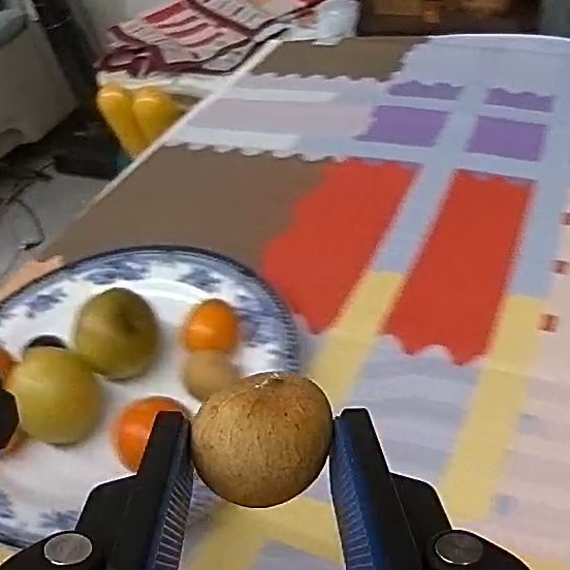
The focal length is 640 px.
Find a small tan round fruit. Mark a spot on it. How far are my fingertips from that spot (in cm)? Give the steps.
Where the fingertips would meet: at (266, 434), depth ≈ 12.9 cm
Small tan round fruit: at (264, 430), depth ≈ 10.9 cm
Forward = object depth − fingertip depth = 10.9 − 12.9 = -2.0 cm
Right of the fingertips ≈ 0.0 cm
Down from the fingertips ≈ -0.7 cm
Total distance = √(forward² + right² + down²) = √((-2.0)² + 0.0² + (-0.7)²) = 2.1 cm
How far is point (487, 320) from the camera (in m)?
0.333
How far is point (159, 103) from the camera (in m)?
1.277
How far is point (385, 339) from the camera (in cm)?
33.6
